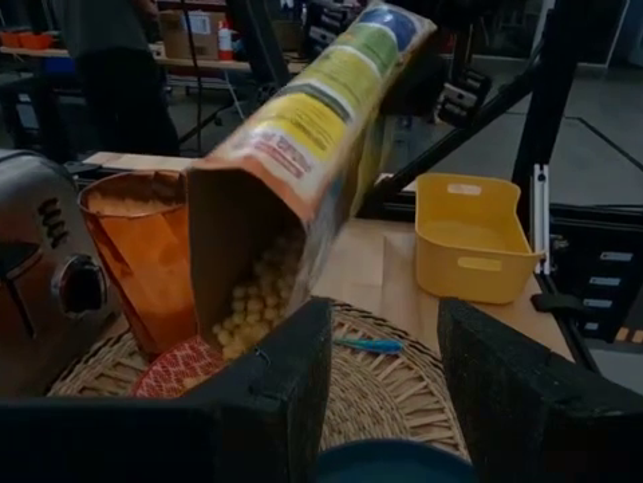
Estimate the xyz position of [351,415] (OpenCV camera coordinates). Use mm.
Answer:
(25, 144, 357)

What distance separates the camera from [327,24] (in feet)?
1.378

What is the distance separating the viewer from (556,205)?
0.680 metres

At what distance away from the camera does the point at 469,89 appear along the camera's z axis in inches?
15.80

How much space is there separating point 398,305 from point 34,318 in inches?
13.48

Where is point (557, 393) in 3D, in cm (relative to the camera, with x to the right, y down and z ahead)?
(3.3, 2.1, 5.8)

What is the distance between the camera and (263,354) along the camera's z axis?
2.92 inches

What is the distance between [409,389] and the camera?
14.98 inches

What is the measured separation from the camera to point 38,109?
2.813m

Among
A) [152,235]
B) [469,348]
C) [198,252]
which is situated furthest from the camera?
[152,235]

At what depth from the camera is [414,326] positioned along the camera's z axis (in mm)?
461

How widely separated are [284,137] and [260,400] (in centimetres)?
15.9

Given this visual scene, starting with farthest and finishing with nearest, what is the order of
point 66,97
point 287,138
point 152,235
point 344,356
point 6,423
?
point 66,97 → point 344,356 → point 152,235 → point 287,138 → point 6,423

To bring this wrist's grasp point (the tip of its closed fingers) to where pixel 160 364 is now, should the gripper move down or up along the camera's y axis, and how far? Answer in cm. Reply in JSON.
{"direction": "down", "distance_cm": 7.1}

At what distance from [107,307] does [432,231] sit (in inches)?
16.55

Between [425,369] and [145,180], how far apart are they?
0.984ft

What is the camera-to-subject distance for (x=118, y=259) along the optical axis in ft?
1.115

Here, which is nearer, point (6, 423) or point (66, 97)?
point (6, 423)

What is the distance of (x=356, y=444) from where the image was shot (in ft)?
0.968

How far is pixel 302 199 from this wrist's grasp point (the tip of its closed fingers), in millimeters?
96

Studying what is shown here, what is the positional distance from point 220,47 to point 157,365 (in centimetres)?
287.3

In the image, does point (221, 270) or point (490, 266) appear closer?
point (221, 270)

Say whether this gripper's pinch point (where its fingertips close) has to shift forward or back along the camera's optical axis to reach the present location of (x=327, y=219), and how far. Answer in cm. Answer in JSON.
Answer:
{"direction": "forward", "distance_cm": 12.8}

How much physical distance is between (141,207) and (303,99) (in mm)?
210

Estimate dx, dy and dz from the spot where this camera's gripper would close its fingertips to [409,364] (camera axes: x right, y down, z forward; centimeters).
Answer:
(6.6, 9.6, 29.9)

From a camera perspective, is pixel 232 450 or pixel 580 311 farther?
pixel 580 311

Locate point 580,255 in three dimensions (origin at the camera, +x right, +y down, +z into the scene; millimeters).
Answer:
(408, 22, 652)
